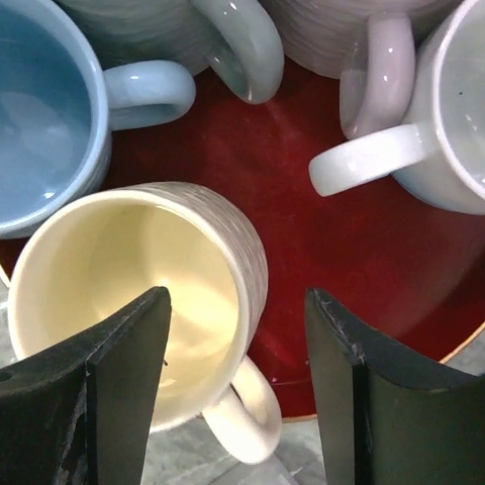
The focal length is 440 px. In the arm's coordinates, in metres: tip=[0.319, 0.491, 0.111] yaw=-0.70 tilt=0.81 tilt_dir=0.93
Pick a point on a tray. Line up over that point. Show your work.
Tray: pixel (422, 267)
Going straight down, the gripper lands at: (238, 291)
Error right in the picture ≈ 0.092 m
Error up in the picture ≈ -0.001 m
Picture right, in the arm's axes = (cos(yaw), sin(yaw)) = (cos(-0.70), sin(-0.70)) = (0.765, -0.644)
Picture up, in the arm's axes = (-sin(yaw), cos(yaw)) = (0.644, 0.765)
Move = error right × picture right + error up × picture up = 0.092 × (0.765, -0.644) + (-0.001) × (0.644, 0.765) = (0.070, -0.060) m
Goal = tip + move = (0.319, 0.491) + (0.070, -0.060) = (0.389, 0.431) m
Length of the move = √(0.070² + (-0.060)²) = 0.092 m
Lined up to begin with (within 0.02 m)? 0.092 ≥ 0.02, so no
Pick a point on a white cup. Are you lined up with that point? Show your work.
White cup: pixel (136, 237)
Going straight down, the gripper lands at: (238, 291)
Error right in the picture ≈ -0.060 m
Error up in the picture ≈ 0.016 m
Picture right, in the arm's axes = (cos(yaw), sin(yaw)) = (cos(-0.70), sin(-0.70)) = (0.765, -0.644)
Picture up, in the arm's axes = (-sin(yaw), cos(yaw)) = (0.644, 0.765)
Move = error right × picture right + error up × picture up = -0.060 × (0.765, -0.644) + 0.016 × (0.644, 0.765) = (-0.036, 0.051) m
Goal = tip + move = (0.319, 0.491) + (-0.036, 0.051) = (0.283, 0.542) m
Length of the move = √((-0.036)² + 0.051²) = 0.062 m
Lined up (within 0.02 m)? 0.062 ≥ 0.02, so no
